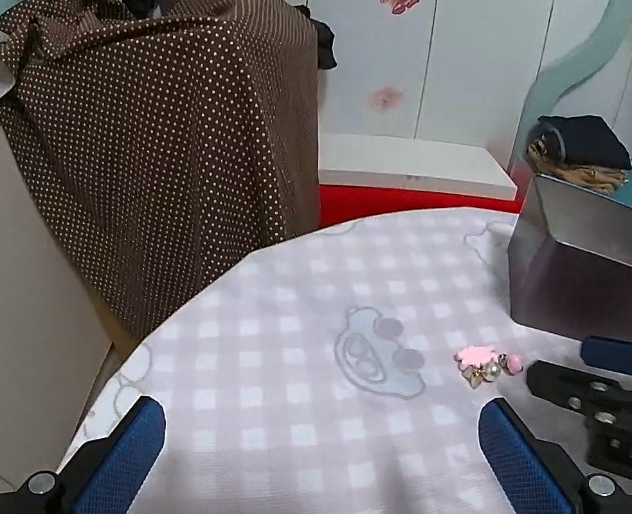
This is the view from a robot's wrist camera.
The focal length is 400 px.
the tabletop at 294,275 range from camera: 26.5 centimetres
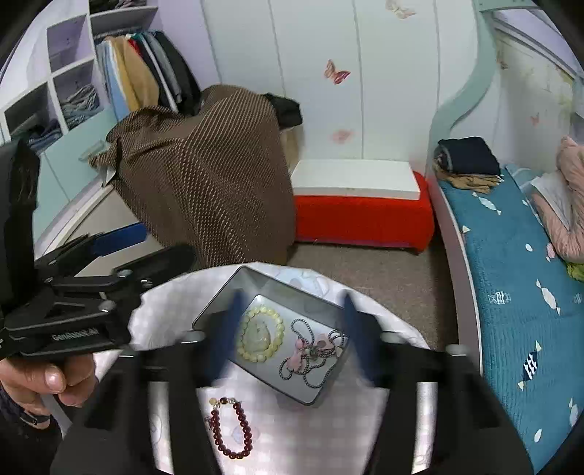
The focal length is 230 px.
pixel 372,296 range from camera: 100.8 centimetres
